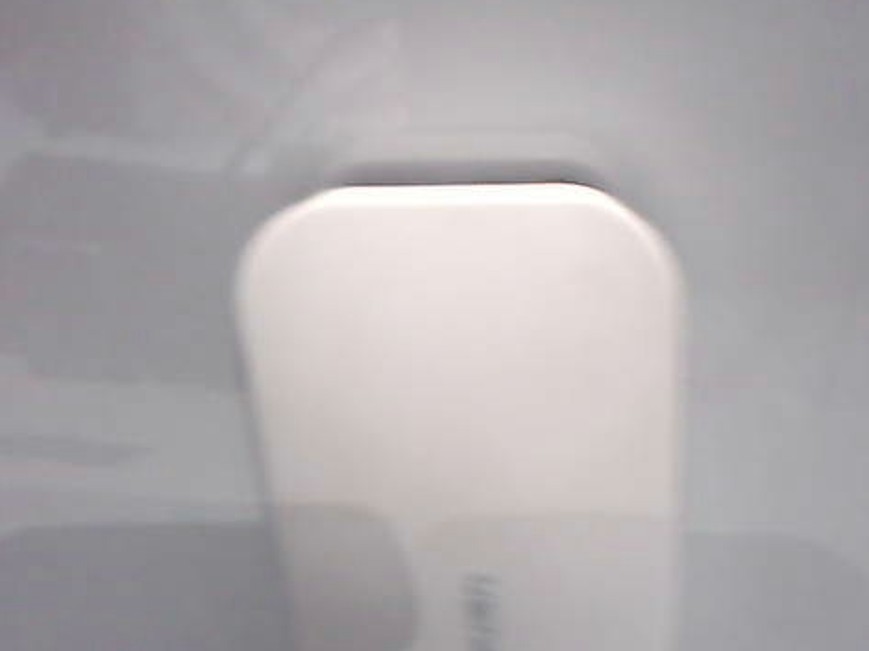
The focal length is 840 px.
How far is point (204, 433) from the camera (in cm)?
15.2
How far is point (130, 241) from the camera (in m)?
0.138
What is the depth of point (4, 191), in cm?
13.3
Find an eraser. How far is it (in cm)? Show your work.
Position in the image: (468, 511)
Edges: (275, 515), (678, 510)
Span in the image = √((678 − 275)² + (515 − 510)²) = 403 px
True span ≈ 6.3 cm
Depth = focal length × true span / span in the image = 840 × 6.3 / 403 = 13.1 cm
